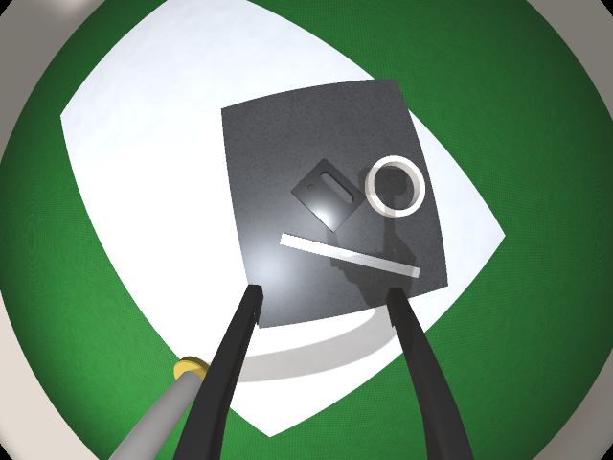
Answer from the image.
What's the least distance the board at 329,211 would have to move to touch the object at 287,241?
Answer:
20 millimetres.
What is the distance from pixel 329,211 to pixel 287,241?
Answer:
76 millimetres.
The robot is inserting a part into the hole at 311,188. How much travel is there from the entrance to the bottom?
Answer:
6 millimetres.
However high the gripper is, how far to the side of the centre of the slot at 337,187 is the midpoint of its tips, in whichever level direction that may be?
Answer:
107 millimetres.
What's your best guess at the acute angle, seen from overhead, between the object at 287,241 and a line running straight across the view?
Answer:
14 degrees.
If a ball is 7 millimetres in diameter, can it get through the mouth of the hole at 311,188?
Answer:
Yes.
